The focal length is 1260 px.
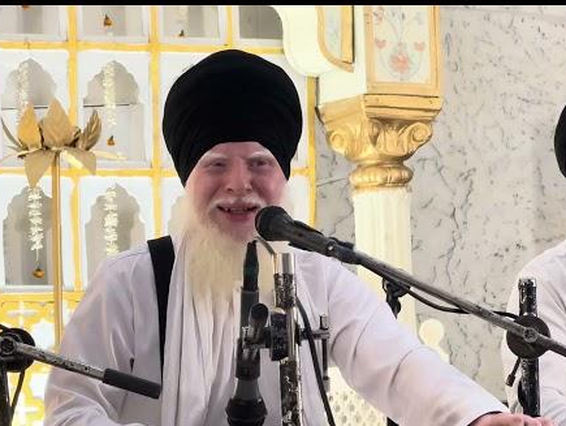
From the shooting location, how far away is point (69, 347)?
2778 mm

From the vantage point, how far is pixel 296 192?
4.97m

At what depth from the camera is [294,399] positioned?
2.11 meters

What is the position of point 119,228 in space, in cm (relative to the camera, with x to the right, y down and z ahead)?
(-62, 6, 478)

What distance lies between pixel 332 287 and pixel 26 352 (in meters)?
1.02

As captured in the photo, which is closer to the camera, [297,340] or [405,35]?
[297,340]

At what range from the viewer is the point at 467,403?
258 cm

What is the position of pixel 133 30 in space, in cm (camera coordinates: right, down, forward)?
(-58, -70, 486)

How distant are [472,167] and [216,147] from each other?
7.55 ft

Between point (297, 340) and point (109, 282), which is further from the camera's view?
point (109, 282)

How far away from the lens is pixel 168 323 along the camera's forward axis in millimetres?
2878

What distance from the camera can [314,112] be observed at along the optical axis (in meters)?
4.96

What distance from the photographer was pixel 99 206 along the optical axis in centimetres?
475

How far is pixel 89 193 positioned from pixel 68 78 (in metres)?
0.43

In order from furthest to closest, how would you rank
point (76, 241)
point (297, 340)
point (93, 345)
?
point (76, 241), point (93, 345), point (297, 340)

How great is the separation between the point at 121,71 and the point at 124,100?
4.5 inches

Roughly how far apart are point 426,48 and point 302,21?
0.47m

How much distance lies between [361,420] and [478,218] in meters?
1.04

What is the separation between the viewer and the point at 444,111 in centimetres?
511

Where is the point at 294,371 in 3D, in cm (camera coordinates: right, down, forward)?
(2, 27, 212)

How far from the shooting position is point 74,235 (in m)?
4.67

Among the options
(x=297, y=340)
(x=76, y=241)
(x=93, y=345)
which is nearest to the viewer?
(x=297, y=340)
